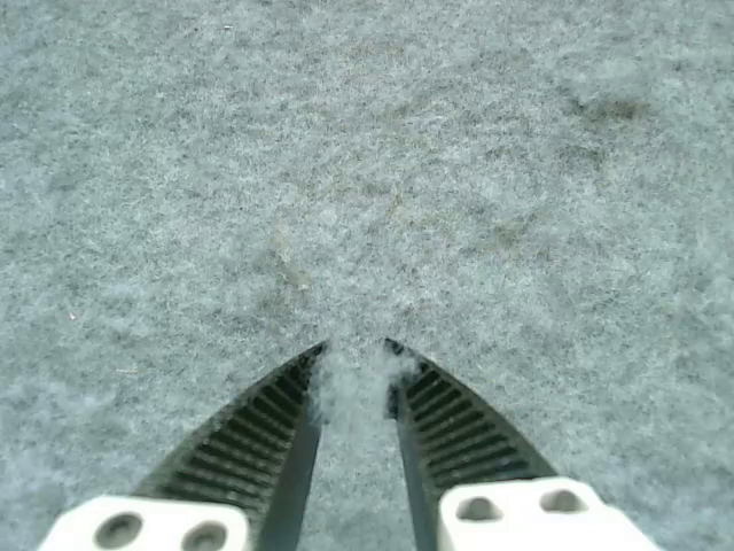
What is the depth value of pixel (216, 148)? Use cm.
18.4 centimeters.
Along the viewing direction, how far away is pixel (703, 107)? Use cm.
18.6 centimeters.
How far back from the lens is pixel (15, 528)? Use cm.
14.6 centimeters.
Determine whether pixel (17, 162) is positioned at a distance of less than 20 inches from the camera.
Yes.
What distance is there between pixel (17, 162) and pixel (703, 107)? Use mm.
245 millimeters.
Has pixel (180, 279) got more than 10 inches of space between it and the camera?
No.
